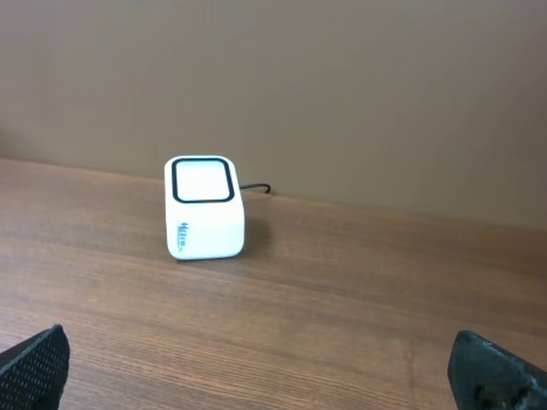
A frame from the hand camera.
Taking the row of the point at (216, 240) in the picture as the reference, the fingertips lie below it.
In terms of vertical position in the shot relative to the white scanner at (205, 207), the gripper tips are further down.
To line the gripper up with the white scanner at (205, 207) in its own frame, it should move 6 centimetres left and 12 centimetres down.
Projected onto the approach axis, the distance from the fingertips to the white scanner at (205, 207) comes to 33 centimetres.
